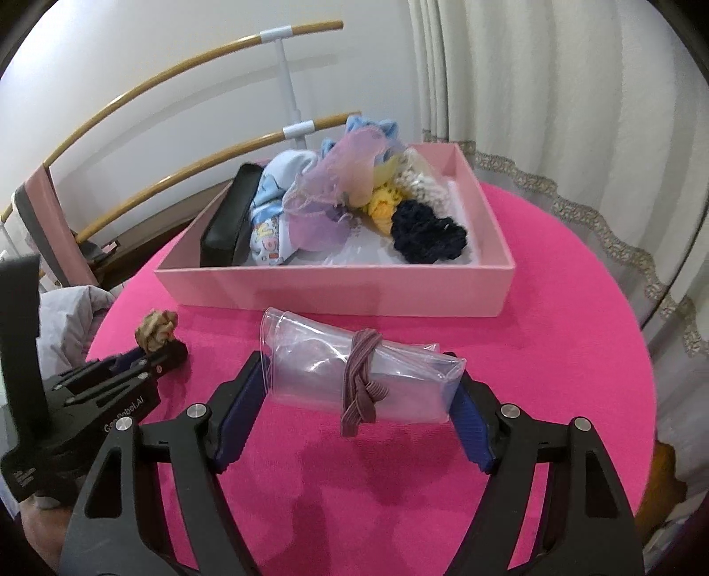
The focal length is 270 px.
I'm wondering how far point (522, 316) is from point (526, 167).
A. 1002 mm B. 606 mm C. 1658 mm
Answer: A. 1002 mm
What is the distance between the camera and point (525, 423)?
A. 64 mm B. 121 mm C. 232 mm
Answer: A. 64 mm
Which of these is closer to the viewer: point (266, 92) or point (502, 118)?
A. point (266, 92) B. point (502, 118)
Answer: B. point (502, 118)
